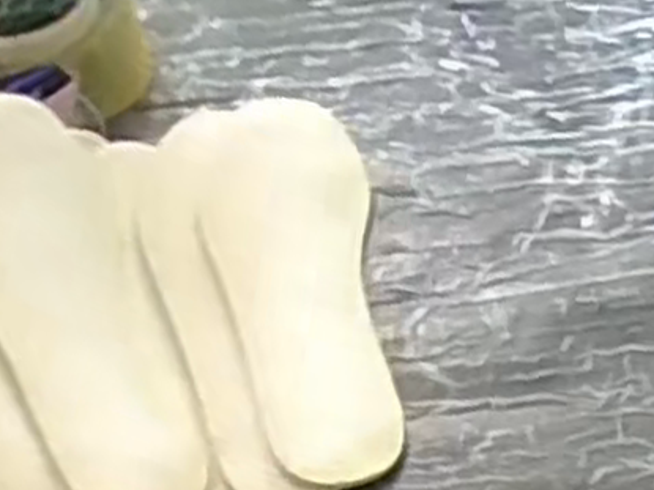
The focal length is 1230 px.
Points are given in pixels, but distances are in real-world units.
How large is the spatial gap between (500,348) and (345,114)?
19.9cm

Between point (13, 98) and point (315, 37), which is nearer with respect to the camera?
point (13, 98)

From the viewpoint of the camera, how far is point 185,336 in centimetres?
62.9

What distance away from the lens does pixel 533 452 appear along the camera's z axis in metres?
0.572

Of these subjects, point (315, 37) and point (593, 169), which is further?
point (315, 37)

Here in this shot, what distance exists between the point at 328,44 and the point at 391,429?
294 millimetres

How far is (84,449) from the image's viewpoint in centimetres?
56.5

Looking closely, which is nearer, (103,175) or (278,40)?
(103,175)

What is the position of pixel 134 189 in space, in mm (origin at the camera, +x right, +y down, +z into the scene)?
(-104, -30, 677)

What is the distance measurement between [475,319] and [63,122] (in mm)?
259

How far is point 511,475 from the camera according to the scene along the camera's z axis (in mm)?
567

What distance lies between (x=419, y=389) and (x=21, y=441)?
0.187 metres

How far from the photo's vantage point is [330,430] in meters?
0.584

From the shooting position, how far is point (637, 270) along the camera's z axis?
63.3 centimetres

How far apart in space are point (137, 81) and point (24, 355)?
23.4 cm

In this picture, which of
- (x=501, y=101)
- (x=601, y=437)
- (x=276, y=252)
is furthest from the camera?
(x=501, y=101)

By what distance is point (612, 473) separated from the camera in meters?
0.557

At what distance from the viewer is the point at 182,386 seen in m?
0.604

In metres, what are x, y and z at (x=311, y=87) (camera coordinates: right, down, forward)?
(-0.010, -0.098, 0.769)

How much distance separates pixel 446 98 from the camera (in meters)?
0.740

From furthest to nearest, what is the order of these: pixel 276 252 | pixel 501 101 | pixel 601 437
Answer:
1. pixel 501 101
2. pixel 276 252
3. pixel 601 437

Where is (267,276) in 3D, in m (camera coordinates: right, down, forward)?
(-0.031, 0.016, 0.651)

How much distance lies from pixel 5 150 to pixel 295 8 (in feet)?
0.785
